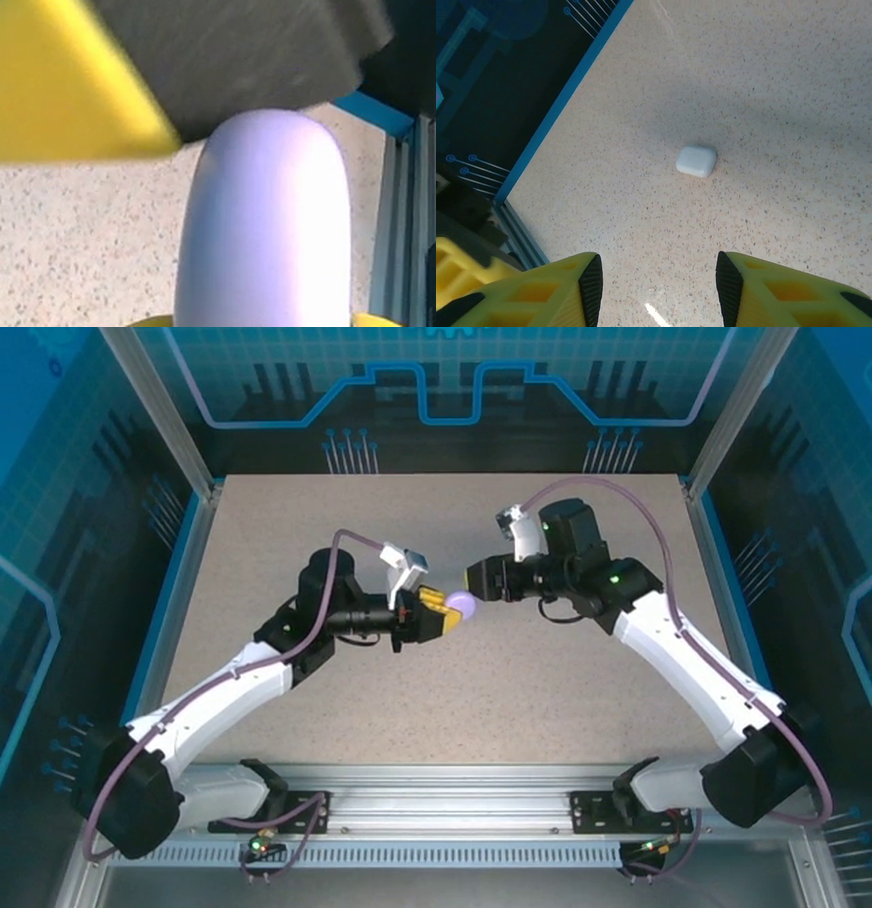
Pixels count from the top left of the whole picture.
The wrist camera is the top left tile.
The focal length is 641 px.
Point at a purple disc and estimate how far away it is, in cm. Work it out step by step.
Location: (262, 289)
Opposite edges: (176, 301), (350, 301)
Apparent size = 350 − 176 = 174 px
Real size ≈ 1.9 cm
Distance from the camera = focal length × real size ÷ apparent size = 641 × 1.9 ÷ 174 = 7.0 cm
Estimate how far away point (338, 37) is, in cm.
10.3
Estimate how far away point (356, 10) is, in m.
0.111
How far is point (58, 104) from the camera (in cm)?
9.0
